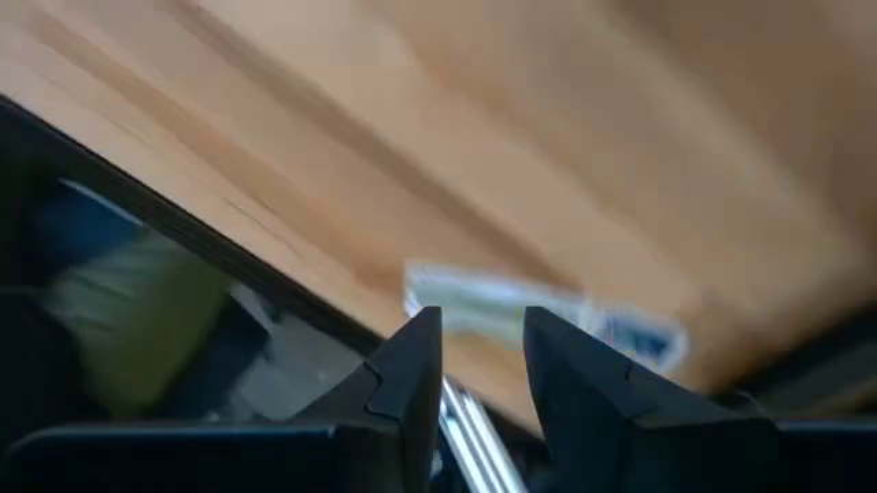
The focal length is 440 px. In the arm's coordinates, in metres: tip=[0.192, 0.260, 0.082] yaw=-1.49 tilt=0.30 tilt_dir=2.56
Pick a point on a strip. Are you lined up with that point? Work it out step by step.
Strip: pixel (478, 301)
Going straight down, the gripper lands at: (511, 170)
Error right in the image ≈ -0.010 m
Error up in the image ≈ -0.072 m
Image right, in the arm's axes = (cos(yaw), sin(yaw)) = (cos(-1.49), sin(-1.49)) = (0.081, -0.997)
Image up, in the arm's axes = (-sin(yaw), cos(yaw)) = (0.997, 0.081)
Move = error right * image right + error up * image up = -0.010 * (0.081, -0.997) + (-0.072) * (0.997, 0.081) = (-0.073, 0.004) m
Target = tip + move = (0.192, 0.260) + (-0.073, 0.004) = (0.119, 0.264) m
Length of the move = sqrt((-0.073)^2 + 0.004^2) = 0.073 m
Lined up (within 0.02 m)? 0.073 >= 0.02, so no
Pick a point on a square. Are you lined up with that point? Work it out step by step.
Square: pixel (637, 336)
Going straight down, the gripper lands at: (511, 170)
Error right in the image ≈ 0.070 m
Error up in the image ≈ -0.084 m
Image right, in the arm's axes = (cos(yaw), sin(yaw)) = (cos(-1.49), sin(-1.49)) = (0.081, -0.997)
Image up, in the arm's axes = (-sin(yaw), cos(yaw)) = (0.997, 0.081)
Move = error right * image right + error up * image up = 0.070 * (0.081, -0.997) + (-0.084) * (0.997, 0.081) = (-0.078, -0.077) m
Target = tip + move = (0.192, 0.260) + (-0.078, -0.077) = (0.114, 0.183) m
Length of the move = sqrt((-0.078)^2 + (-0.077)^2) = 0.110 m
Lined up (within 0.02 m)? 0.110 >= 0.02, so no
